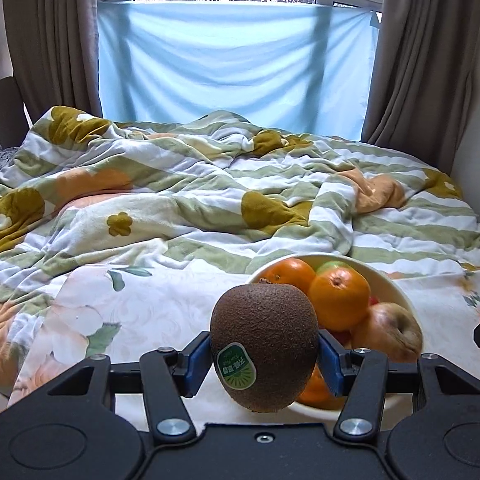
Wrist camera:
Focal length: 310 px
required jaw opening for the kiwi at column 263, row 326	4.6 centimeters
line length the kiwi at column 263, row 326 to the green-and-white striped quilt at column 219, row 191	67.4 centimeters
